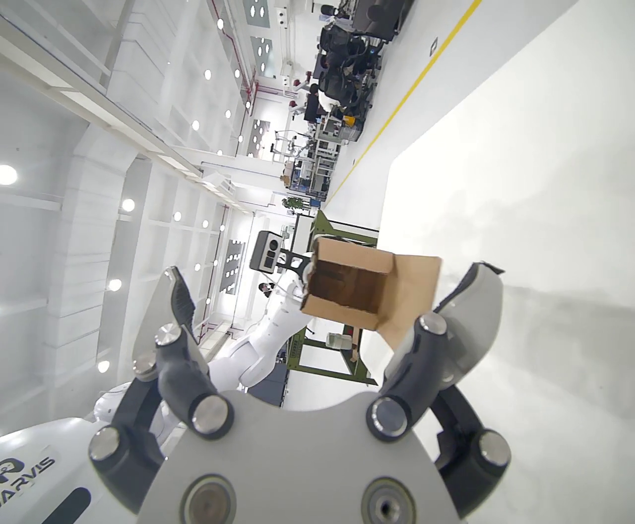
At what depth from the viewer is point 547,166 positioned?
0.235m

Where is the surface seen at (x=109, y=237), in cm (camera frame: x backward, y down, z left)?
(-359.1, -19.0, 317.7)

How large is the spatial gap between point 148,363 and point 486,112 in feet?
1.574

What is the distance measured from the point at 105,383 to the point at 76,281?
6.228 feet

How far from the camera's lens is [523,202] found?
260mm

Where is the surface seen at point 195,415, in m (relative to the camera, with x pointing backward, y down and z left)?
(-0.058, 0.042, 0.030)

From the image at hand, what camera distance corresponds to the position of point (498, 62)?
40.31 inches

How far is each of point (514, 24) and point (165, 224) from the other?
501.7 centimetres

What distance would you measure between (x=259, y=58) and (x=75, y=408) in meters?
7.365

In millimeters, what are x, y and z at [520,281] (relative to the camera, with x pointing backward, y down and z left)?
(-250, 35, -231)

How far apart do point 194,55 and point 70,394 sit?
5848 millimetres

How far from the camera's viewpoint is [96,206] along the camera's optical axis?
333.1 cm

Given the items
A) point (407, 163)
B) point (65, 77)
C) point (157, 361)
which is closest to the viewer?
point (157, 361)

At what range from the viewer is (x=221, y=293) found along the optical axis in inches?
231.10

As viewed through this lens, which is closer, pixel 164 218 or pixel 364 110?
pixel 364 110

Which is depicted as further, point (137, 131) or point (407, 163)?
point (137, 131)

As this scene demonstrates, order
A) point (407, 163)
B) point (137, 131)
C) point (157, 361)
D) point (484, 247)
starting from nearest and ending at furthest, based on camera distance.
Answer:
1. point (157, 361)
2. point (484, 247)
3. point (407, 163)
4. point (137, 131)

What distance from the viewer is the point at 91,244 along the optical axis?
3.330 meters

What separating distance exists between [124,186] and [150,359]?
505.3cm

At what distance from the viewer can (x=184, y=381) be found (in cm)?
6.9

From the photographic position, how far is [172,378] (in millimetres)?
70

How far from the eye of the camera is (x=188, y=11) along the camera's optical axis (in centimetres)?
353.7

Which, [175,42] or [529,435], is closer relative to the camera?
[529,435]
